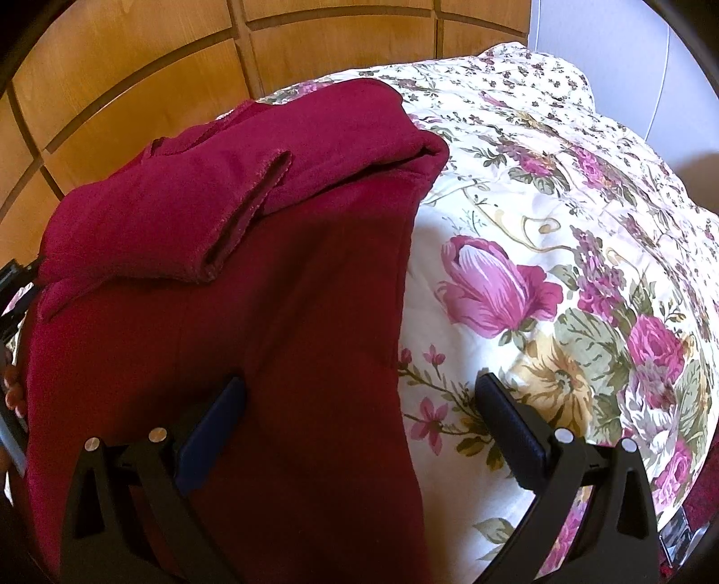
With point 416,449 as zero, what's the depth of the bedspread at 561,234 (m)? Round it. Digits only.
0.05
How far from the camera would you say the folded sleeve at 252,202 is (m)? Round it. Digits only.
0.13
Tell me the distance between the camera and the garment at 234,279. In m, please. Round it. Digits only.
0.12
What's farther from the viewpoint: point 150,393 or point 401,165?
point 401,165
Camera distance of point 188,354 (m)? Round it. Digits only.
0.10
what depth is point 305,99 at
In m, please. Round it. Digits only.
0.17
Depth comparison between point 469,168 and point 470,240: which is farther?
point 469,168
